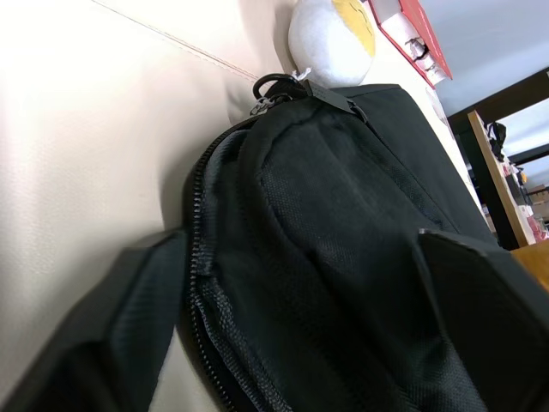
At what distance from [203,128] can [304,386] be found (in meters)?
0.100

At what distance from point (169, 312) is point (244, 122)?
0.233 ft

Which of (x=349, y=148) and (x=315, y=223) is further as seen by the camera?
(x=349, y=148)

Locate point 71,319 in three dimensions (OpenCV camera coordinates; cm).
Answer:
(-3.7, 2.1, 6.0)

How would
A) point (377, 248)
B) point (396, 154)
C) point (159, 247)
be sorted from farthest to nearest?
point (396, 154) → point (377, 248) → point (159, 247)

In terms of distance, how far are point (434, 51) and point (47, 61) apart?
2.169 feet

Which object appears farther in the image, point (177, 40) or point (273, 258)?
point (177, 40)

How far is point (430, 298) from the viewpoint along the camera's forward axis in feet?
0.297

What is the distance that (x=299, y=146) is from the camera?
11.9 centimetres

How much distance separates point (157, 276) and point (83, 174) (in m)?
0.042

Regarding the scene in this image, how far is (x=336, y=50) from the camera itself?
215 mm

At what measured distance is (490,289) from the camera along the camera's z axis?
0.228ft

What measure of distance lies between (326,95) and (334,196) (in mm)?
59

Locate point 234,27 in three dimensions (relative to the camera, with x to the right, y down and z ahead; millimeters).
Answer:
(-23, -101, 190)

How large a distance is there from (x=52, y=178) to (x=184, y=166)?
43 mm

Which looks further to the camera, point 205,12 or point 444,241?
point 205,12

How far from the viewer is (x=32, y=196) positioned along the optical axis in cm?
8.2

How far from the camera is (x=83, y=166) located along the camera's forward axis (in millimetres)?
95

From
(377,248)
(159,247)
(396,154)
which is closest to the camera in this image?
(159,247)

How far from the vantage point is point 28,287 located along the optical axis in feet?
0.244

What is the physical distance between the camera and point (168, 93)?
0.129 metres

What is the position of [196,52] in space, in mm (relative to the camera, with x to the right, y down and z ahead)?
(-37, -70, 154)

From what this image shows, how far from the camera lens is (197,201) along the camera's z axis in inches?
3.94
